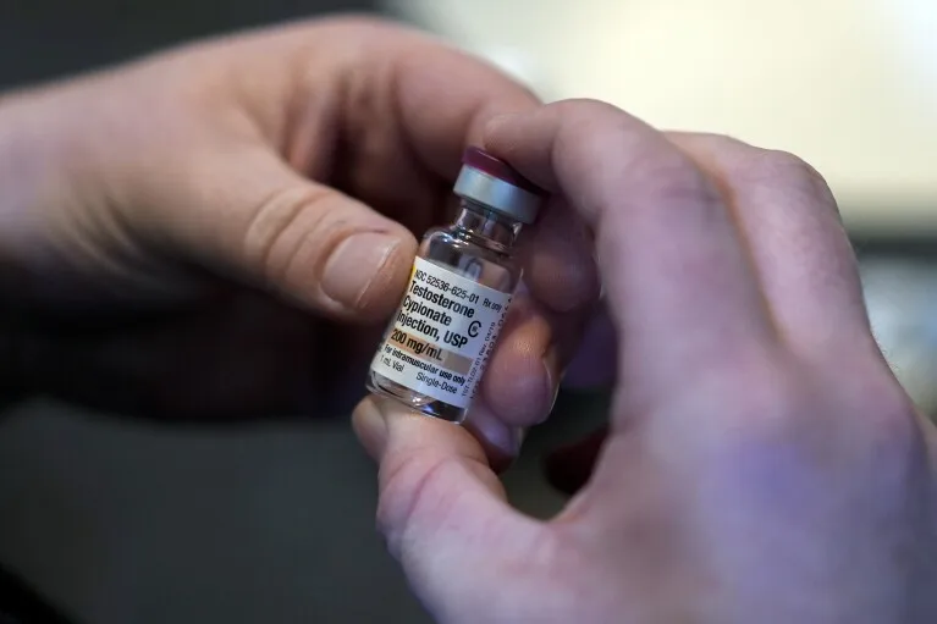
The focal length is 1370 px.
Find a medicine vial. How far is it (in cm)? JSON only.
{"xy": [458, 294], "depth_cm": 19.5}
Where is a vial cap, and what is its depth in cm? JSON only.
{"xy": [497, 186], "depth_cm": 19.9}
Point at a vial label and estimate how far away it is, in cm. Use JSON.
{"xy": [442, 335], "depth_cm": 19.6}
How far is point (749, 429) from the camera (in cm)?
15.6
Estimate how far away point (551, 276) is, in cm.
21.6
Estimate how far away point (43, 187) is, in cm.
26.4
